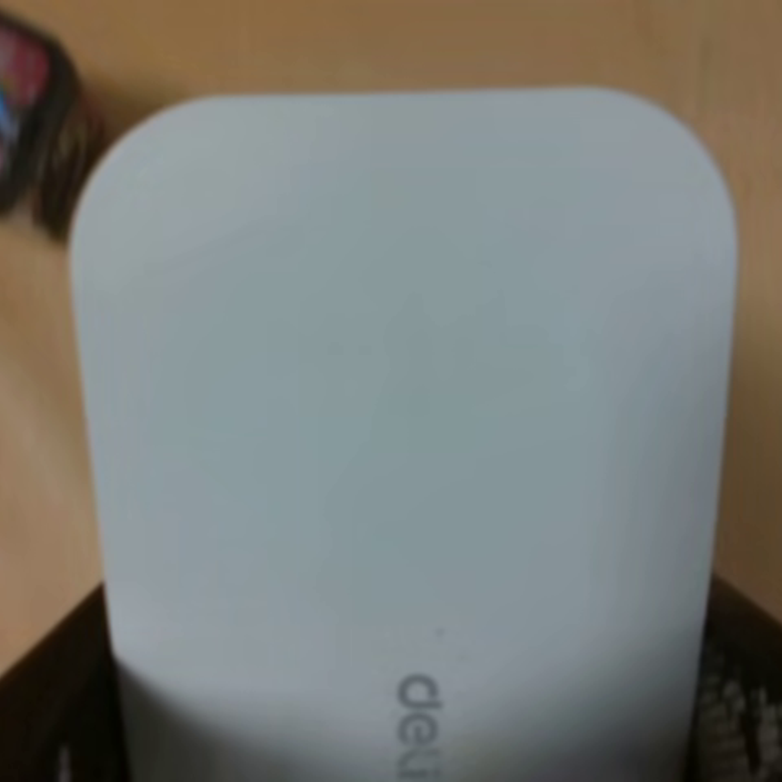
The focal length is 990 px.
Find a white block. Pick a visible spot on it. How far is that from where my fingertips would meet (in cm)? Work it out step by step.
Where the fingertips would meet: at (395, 639), depth ≈ 12.0 cm
White block: at (404, 442), depth ≈ 9.5 cm
Ahead = object depth - fingertip depth = 9.5 - 12.0 = -2.5 cm
Right of the fingertips ≈ 0.0 cm
Down from the fingertips ≈ -2.5 cm
Distance = √(ahead² + right² + down²) = √((-2.5)² + 0.0² + (-2.5)²) = 3.5 cm
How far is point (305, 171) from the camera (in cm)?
8.8
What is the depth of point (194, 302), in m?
0.091
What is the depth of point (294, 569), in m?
0.098
